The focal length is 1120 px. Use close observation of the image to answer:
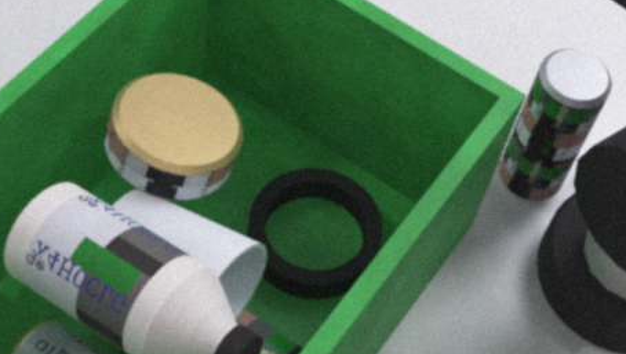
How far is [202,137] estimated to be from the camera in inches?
28.21

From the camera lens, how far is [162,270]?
2.005 ft

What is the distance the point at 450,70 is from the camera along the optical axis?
0.736 metres

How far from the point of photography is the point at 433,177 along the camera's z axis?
2.730 ft

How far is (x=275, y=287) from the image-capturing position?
82.1 centimetres

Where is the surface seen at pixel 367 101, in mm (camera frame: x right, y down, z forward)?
(40, -55, 816)

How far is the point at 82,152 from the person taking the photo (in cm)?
80.3

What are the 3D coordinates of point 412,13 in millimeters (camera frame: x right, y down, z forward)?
(88, -144, 981)

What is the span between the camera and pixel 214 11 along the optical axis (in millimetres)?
855

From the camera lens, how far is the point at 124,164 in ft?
2.320

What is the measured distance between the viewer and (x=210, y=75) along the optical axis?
0.921m

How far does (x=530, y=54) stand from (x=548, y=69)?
18.6cm

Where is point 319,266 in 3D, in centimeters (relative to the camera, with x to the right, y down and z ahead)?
(0.5, 6.7, 83.4)
